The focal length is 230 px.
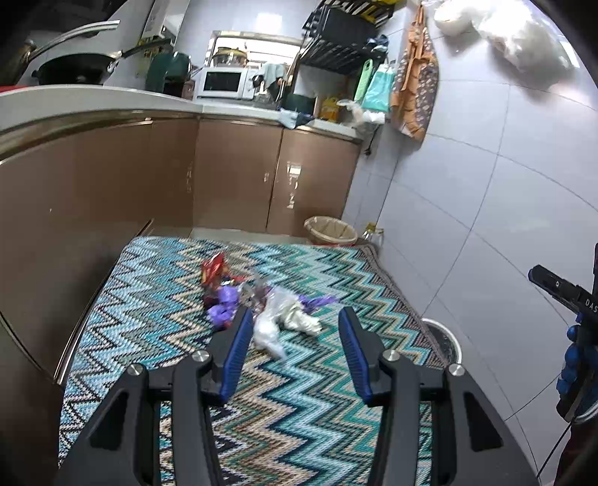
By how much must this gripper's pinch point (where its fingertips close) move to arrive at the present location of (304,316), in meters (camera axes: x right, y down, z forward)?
(0.013, 0.062, 0.200)

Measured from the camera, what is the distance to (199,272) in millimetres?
405

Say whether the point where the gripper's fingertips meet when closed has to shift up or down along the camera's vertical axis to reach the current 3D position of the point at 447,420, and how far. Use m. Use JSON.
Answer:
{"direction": "down", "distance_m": 0.021}

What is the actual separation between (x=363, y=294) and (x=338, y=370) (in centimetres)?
19.6

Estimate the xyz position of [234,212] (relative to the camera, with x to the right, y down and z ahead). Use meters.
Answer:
(-0.359, -0.230, 1.300)

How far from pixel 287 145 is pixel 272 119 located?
0.562 ft

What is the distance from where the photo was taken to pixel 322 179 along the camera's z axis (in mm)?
1278

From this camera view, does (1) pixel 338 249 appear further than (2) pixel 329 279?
Yes

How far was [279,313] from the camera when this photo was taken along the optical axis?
0.322 metres

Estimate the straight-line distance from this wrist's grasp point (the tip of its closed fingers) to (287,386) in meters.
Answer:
0.186

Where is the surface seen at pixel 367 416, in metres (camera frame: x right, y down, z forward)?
(0.092, 0.212, 0.229)

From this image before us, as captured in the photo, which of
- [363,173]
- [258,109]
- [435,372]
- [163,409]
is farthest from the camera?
[363,173]

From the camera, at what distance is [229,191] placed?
1226 mm

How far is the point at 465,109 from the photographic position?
0.596m

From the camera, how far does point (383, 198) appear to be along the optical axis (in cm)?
120.5

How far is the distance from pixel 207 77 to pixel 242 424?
6.180ft

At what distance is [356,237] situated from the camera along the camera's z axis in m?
1.144

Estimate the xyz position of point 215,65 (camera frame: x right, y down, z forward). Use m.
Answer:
(-0.600, -1.391, 1.213)

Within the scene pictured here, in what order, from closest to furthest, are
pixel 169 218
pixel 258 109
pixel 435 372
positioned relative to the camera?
pixel 435 372, pixel 169 218, pixel 258 109

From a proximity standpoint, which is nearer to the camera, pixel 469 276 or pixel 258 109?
pixel 469 276

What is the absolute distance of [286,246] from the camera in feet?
1.765

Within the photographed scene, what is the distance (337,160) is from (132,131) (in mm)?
1074

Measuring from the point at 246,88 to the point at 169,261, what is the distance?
150.0 centimetres

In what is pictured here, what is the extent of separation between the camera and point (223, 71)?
1228mm

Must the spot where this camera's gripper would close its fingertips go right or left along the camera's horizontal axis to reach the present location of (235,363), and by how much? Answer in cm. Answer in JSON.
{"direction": "left", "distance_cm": 2.4}

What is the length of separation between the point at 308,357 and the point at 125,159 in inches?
21.97

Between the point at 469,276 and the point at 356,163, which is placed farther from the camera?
the point at 356,163
